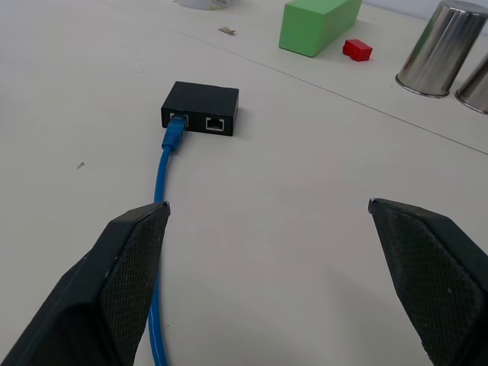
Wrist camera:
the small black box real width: 55 millimetres
